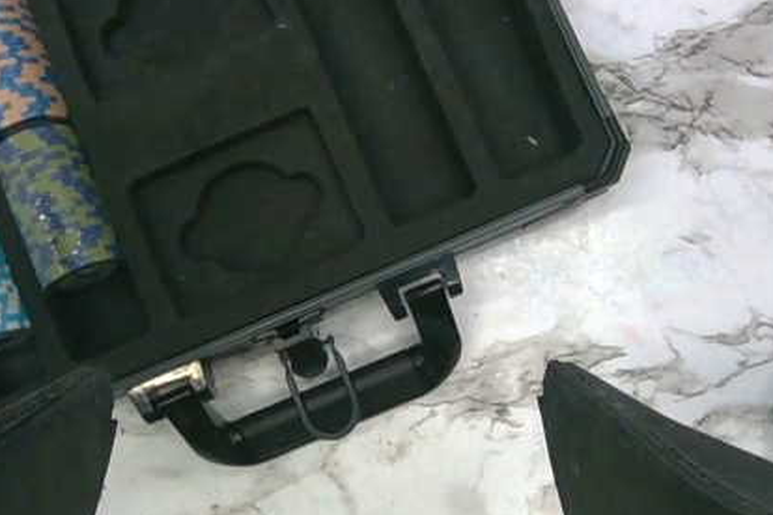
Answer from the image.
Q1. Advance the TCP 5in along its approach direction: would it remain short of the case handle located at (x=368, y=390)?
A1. No.

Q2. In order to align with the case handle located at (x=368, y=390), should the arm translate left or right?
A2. Right.

